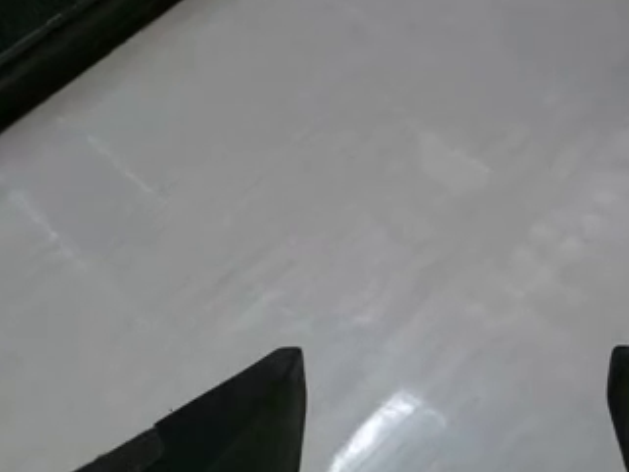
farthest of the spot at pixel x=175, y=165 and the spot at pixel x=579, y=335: The spot at pixel x=175, y=165.
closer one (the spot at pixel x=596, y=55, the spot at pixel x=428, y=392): The spot at pixel x=428, y=392.
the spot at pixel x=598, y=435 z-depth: 0.234m.
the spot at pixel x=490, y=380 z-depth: 0.252m.
